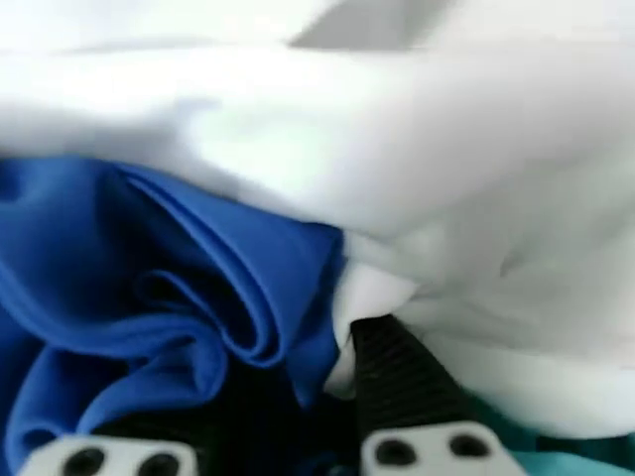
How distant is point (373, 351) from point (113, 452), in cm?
As the crow flies, point (113, 452) to point (373, 351) is 6.7 centimeters.
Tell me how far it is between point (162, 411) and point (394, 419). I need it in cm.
Between point (162, 411) and point (394, 419), the distance is 5.4 centimeters.
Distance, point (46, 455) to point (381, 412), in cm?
The direct distance between point (46, 455) and point (381, 412) works out to 7.0 centimeters.
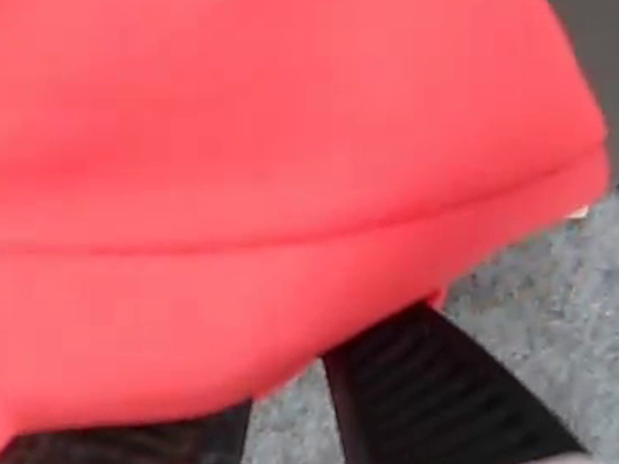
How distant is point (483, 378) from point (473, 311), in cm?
As the crow flies, point (473, 311) to point (483, 378) is 4.9 centimeters.
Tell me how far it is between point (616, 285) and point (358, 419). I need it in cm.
Between point (616, 285) and point (358, 419), the distance is 7.6 centimeters.
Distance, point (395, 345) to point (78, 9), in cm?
The direct distance between point (395, 345) and point (78, 9) works out to 6.3 centimeters.
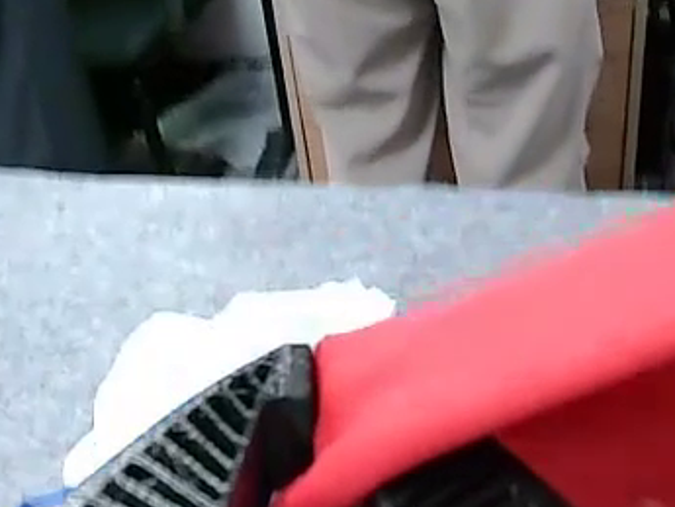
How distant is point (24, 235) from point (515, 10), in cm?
As the crow flies, point (515, 10) to point (24, 235) is 50.8 centimeters.
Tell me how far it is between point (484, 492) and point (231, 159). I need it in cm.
Between point (484, 492) and point (231, 159), the distance is 201.5 centimeters.
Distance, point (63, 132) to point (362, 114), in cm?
The direct distance between point (63, 132) and point (362, 114) works out to 83.8 centimeters.
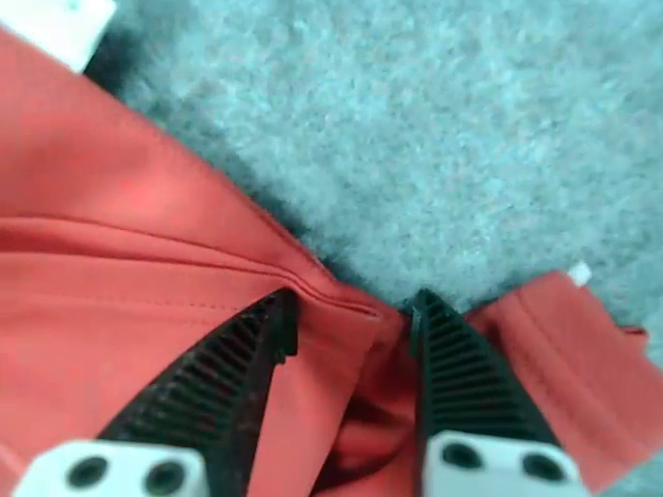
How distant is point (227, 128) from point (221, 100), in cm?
As the crow flies, point (221, 100) to point (227, 128) is 0.6 centimeters.
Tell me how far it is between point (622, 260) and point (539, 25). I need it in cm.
Between point (622, 260) and point (539, 25), the distance is 5.5 centimeters.
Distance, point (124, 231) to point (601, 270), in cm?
The direct distance between point (124, 231) and point (601, 270) works out to 11.0 centimeters.
